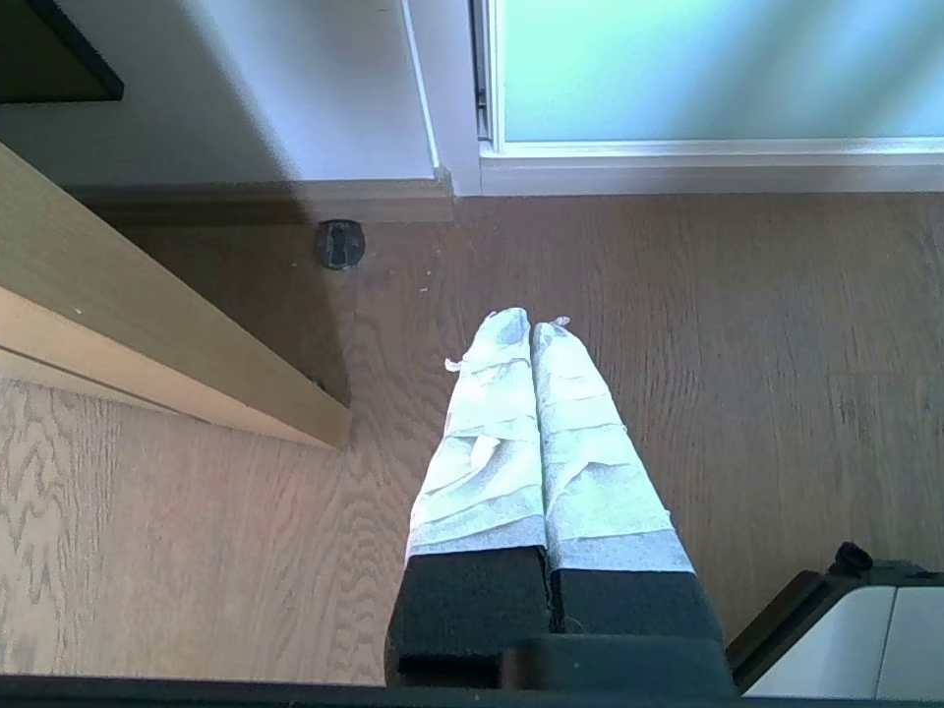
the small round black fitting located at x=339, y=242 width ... 60 mm
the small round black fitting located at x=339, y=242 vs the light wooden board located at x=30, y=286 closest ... The light wooden board
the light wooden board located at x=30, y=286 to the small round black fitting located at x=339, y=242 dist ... 544 mm
